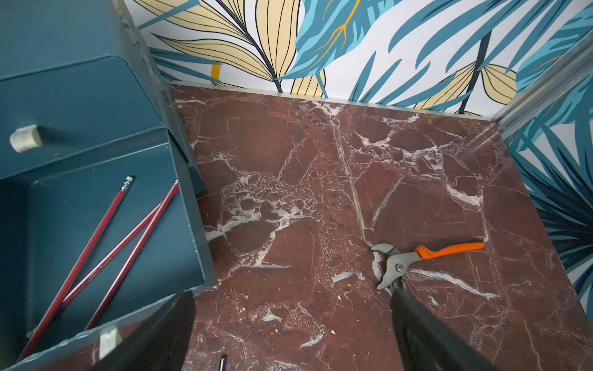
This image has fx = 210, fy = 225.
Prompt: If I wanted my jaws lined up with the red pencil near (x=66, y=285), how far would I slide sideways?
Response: left 23.0cm

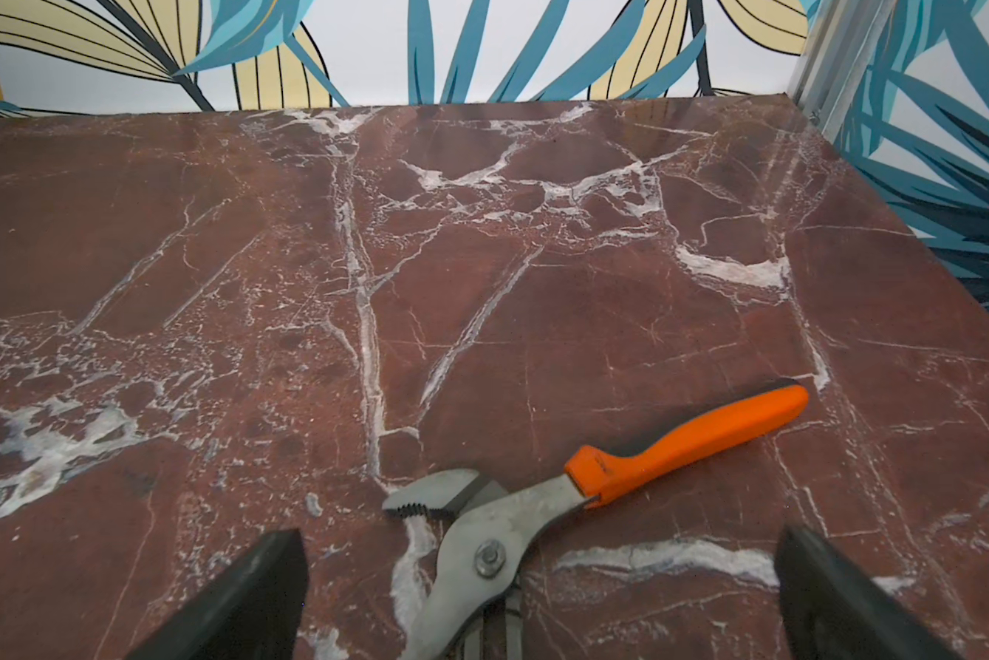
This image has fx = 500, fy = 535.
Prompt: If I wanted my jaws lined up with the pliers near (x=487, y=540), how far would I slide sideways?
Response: left 1.8cm

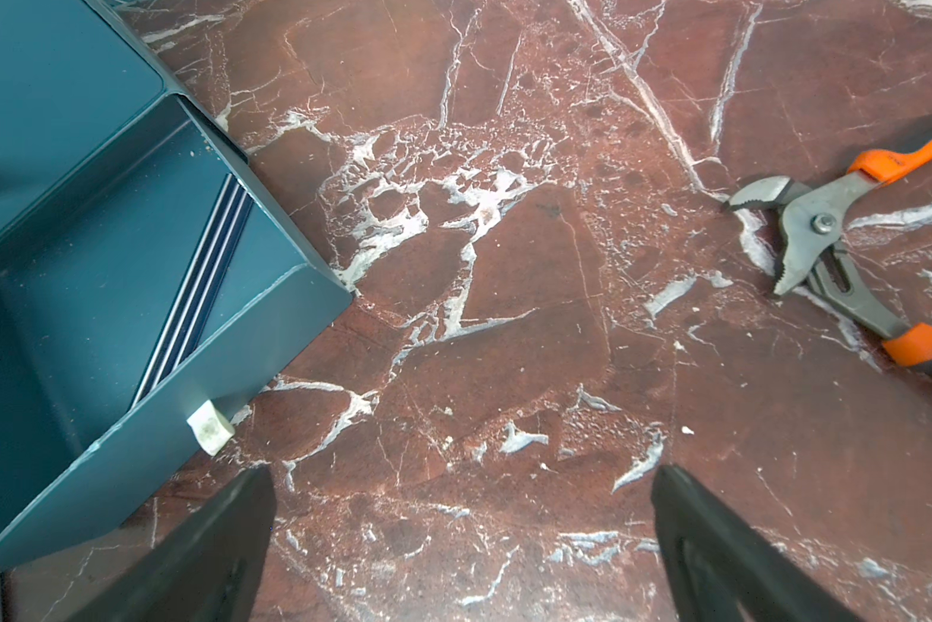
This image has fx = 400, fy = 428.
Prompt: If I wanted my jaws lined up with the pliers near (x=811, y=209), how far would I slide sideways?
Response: right 19.2cm

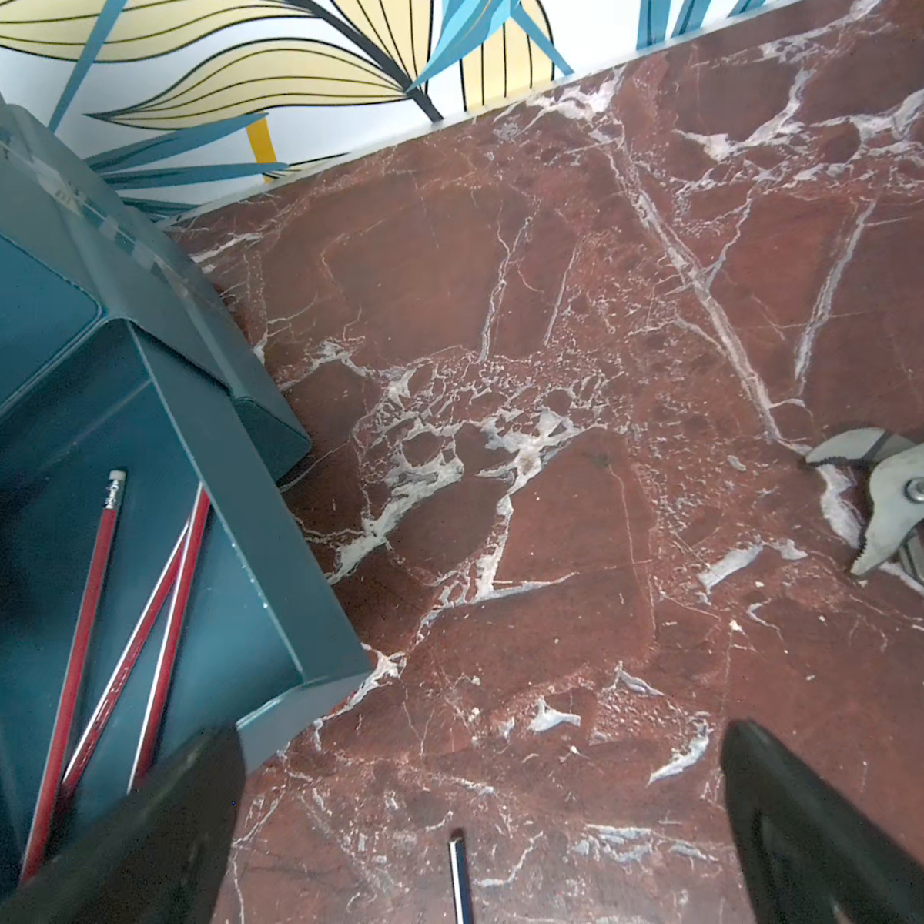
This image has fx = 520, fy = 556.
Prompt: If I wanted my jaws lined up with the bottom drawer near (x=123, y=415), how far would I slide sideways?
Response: left 19.6cm

